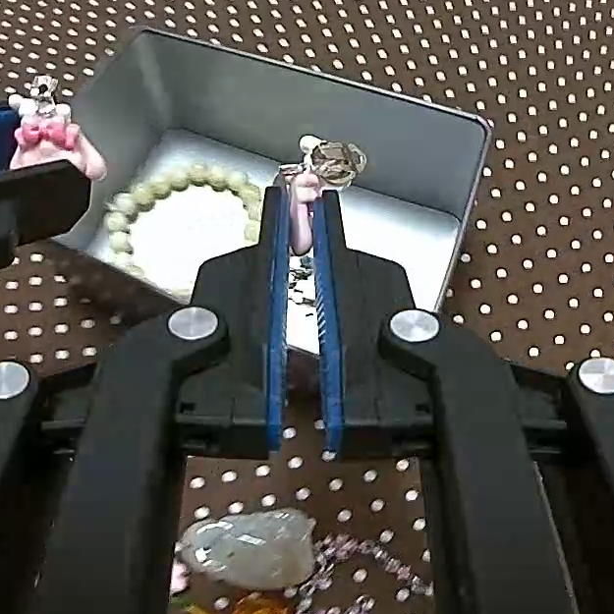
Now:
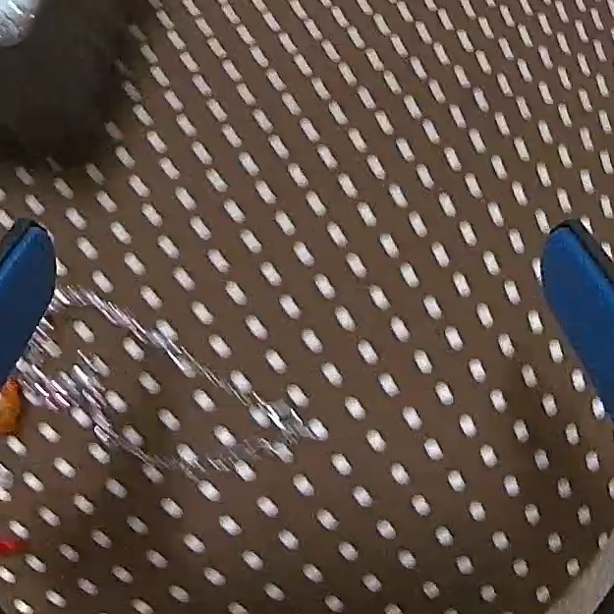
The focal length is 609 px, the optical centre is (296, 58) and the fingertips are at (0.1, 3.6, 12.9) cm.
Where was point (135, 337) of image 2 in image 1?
[406, 586]
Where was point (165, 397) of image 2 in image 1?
out of view
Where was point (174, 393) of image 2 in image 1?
out of view
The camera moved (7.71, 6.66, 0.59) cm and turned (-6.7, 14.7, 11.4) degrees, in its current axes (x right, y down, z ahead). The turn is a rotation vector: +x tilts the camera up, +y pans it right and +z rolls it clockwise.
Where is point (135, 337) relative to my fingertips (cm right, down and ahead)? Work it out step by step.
In image 1: (406, 586)
Lens distortion: too large to triangulate
Estimated depth: about 16.3 cm
Right of the camera: about -4.8 cm
Down from the camera: about 8.3 cm
Offset = (right, down, depth) - fingertips = (-4.8, 8.3, 16.3) - (0.1, 3.6, 12.9) = (-4.9, 4.7, 3.4) cm
Is that point where the fingertips would close? no
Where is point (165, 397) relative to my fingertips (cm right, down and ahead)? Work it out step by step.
In image 1: out of view, so can't triangulate
Estimated depth: about 15.2 cm
Right of the camera: about -3.8 cm
Down from the camera: about 9.7 cm
Offset = (right, down, depth) - fingertips = (-3.8, 9.7, 15.2) - (0.1, 3.6, 12.9) = (-3.9, 6.1, 2.3) cm
Is that point where the fingertips would close? no
